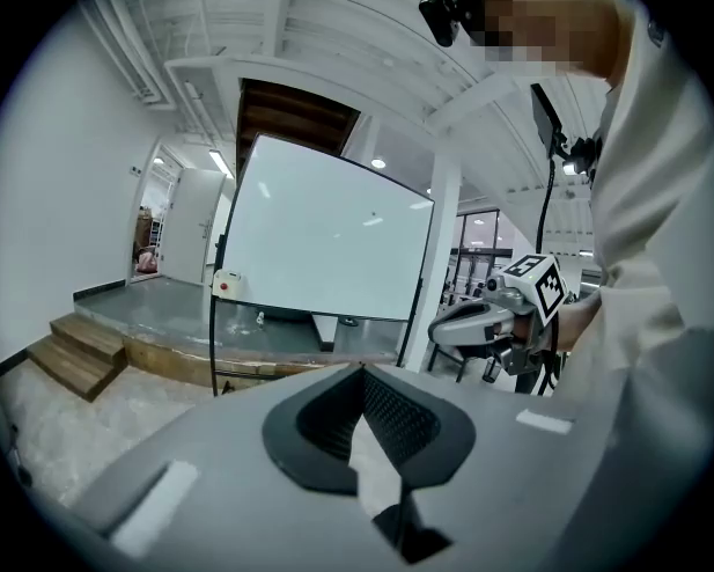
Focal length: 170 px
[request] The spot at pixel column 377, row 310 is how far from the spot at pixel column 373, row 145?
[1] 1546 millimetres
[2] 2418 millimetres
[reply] [1]
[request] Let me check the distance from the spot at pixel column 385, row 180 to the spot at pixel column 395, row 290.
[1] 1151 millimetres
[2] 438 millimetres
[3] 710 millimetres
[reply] [3]
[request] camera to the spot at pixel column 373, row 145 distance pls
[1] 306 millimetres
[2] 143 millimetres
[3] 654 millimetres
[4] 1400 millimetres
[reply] [4]
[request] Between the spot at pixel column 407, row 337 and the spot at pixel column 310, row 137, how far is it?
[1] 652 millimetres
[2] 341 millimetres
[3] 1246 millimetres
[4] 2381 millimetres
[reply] [4]
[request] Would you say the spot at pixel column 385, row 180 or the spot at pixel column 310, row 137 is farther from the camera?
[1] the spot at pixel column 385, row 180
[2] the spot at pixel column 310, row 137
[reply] [2]
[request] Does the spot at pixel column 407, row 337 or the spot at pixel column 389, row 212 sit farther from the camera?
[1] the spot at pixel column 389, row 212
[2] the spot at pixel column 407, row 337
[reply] [2]
